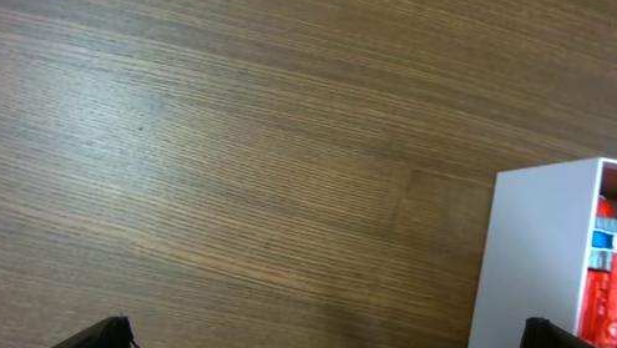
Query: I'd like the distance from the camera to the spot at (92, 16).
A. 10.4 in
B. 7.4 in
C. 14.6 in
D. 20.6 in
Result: A
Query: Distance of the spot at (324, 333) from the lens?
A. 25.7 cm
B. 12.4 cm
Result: A
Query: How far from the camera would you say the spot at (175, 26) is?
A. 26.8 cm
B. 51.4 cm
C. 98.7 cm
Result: A
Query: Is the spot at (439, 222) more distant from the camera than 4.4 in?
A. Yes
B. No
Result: A
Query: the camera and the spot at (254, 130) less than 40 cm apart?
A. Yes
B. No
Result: A
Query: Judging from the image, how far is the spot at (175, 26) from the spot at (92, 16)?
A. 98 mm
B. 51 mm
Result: B
